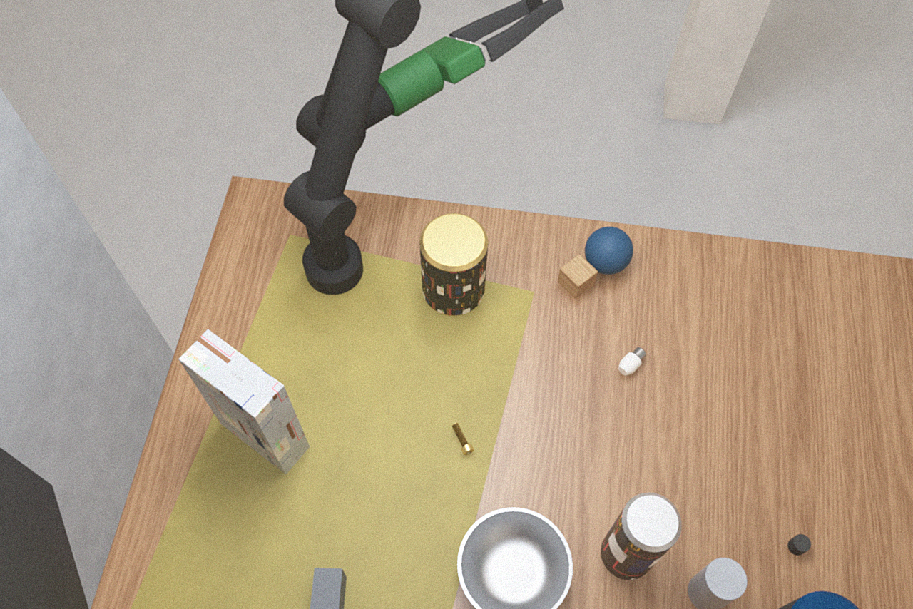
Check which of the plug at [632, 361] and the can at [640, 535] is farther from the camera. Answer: plug
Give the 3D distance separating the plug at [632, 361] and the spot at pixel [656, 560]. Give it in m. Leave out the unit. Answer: 0.239
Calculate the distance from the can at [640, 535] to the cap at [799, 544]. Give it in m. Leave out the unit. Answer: 0.218
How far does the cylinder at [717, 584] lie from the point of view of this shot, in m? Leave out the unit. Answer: 0.810
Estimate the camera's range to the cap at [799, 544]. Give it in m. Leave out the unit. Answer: 0.880
